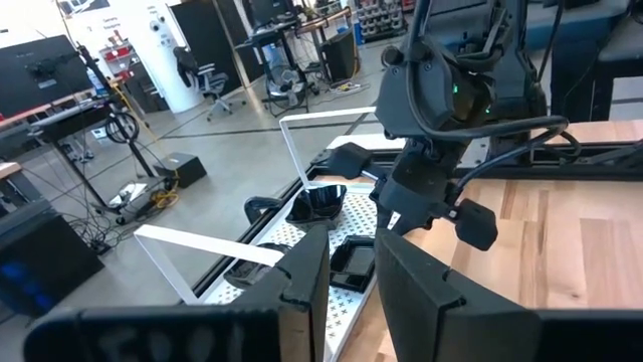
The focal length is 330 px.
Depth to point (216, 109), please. 5.11 meters
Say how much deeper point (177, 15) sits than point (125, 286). 2.36 meters
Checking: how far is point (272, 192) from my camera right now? 2.48 meters
